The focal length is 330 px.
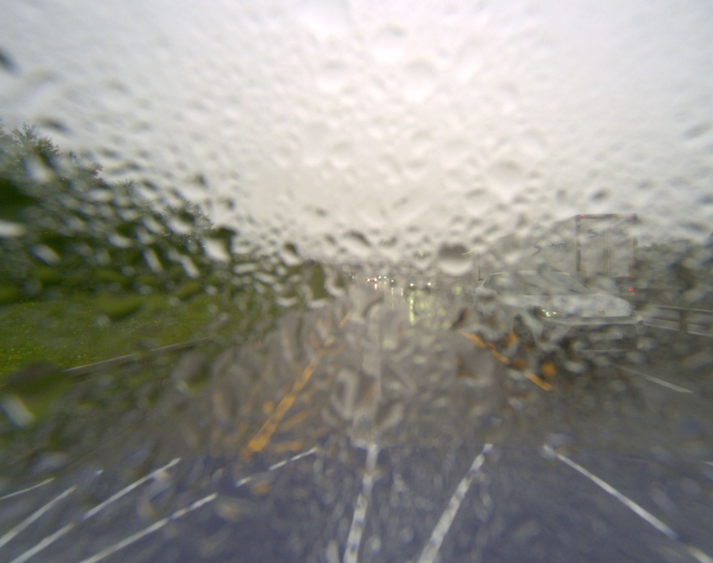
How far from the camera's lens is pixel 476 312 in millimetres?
8661

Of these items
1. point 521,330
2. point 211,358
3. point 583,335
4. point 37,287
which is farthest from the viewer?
point 37,287

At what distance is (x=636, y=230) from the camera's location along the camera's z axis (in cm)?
1216

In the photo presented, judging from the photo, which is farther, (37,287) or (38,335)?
(37,287)

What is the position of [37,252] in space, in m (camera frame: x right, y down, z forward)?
(-20.89, -1.88, 23.36)

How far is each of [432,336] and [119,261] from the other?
2681 cm

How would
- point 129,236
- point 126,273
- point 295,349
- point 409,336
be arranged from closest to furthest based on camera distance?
point 295,349 → point 409,336 → point 126,273 → point 129,236

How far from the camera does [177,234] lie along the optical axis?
32480mm

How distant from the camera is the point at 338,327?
11.0 metres

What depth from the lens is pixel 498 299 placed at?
723 cm

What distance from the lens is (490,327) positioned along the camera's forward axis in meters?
7.48

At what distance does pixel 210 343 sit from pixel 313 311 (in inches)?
337

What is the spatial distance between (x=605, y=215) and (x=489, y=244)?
1270 cm

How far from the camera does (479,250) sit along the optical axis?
90.6ft

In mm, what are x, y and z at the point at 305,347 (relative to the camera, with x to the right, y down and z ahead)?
(-1183, 1577, 8065)

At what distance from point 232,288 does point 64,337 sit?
1095 inches

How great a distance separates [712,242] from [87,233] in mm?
62015

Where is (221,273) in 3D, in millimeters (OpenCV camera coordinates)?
(-14019, -826, 36106)

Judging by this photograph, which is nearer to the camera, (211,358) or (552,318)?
(552,318)

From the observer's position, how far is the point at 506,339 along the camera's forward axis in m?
6.62

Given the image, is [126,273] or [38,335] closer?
[38,335]

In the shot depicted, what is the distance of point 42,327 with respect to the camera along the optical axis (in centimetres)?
1173

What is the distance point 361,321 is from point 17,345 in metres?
9.45
